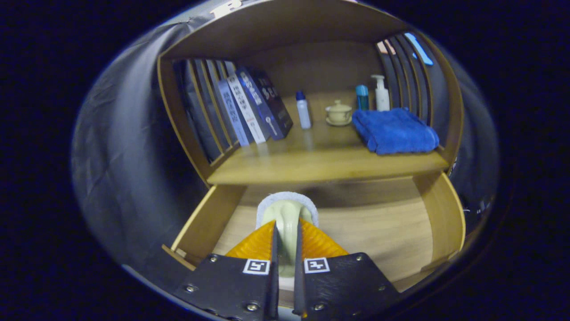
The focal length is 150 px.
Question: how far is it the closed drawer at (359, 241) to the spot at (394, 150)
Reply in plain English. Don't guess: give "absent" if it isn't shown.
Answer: absent

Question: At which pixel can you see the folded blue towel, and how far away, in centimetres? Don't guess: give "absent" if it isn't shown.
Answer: (394, 130), 21.5 centimeters

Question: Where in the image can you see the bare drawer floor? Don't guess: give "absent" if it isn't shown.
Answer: (378, 232)

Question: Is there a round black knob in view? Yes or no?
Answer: No.

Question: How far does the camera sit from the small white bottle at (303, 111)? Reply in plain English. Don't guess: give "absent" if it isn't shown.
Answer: The image puts the small white bottle at (303, 111) at a depth of 39.9 centimeters.

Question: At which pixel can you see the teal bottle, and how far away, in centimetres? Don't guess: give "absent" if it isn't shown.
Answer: (362, 97), 35.3 centimeters

